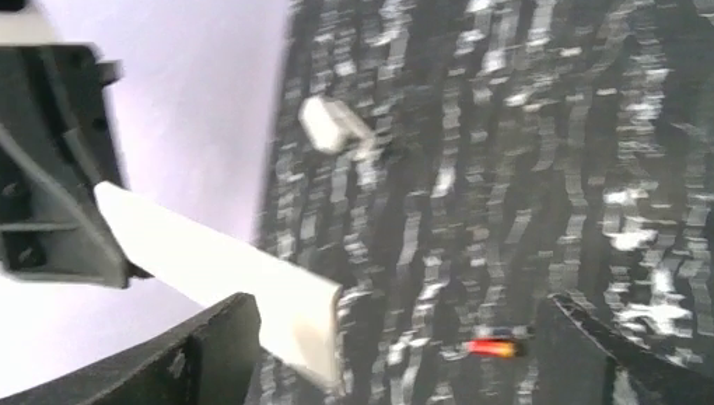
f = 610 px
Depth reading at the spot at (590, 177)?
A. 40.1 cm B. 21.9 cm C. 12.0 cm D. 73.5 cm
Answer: A
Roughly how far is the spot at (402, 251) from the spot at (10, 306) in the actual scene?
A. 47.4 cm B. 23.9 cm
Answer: A
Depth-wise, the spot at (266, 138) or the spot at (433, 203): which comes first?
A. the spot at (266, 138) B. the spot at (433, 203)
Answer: B
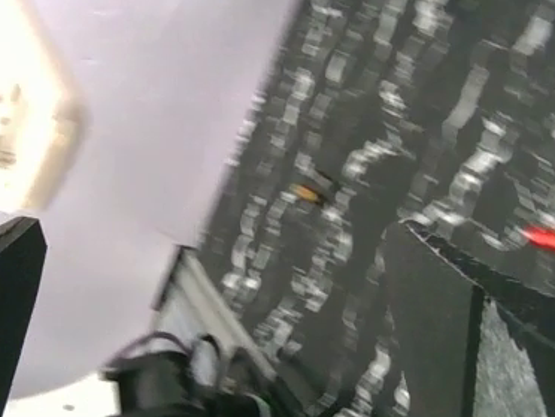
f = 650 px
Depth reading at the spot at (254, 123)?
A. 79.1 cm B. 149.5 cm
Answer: A
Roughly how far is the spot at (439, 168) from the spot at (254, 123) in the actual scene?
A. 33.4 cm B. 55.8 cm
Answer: A
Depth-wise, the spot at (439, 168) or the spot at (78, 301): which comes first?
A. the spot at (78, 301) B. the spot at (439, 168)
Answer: B
